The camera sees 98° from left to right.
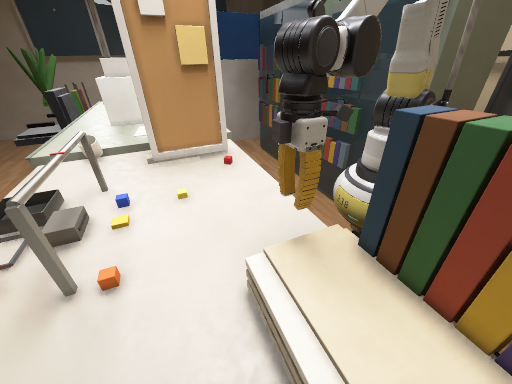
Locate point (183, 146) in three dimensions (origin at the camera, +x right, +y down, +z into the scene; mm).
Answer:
(-378, -237, 1164)

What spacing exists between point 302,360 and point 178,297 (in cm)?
29.6

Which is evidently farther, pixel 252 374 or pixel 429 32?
pixel 429 32

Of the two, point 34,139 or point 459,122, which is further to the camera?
point 34,139

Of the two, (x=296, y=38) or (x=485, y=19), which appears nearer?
(x=296, y=38)

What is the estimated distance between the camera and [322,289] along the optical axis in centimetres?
36.9

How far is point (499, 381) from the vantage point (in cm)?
26.0

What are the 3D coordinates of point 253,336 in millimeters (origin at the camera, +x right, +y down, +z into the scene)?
(-5, 264, 409)

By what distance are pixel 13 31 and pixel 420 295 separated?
240.86 inches

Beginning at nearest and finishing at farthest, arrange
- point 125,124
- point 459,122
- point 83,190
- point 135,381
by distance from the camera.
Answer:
point 459,122 < point 135,381 < point 83,190 < point 125,124

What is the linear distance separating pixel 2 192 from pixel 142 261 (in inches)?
123.81

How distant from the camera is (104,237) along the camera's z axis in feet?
2.144

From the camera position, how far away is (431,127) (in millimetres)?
286

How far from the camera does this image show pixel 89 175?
102.6 centimetres

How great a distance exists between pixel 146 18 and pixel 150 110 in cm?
34.7

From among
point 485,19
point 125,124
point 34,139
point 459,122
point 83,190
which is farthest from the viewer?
point 34,139

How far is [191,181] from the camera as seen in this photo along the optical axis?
95.2cm

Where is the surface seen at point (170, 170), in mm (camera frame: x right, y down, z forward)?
(-403, -101, 1055)

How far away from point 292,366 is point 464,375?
8.04 inches

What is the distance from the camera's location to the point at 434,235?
0.311 metres

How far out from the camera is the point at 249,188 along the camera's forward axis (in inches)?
34.96

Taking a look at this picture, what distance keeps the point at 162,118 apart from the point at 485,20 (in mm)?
1704

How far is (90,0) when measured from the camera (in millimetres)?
3878
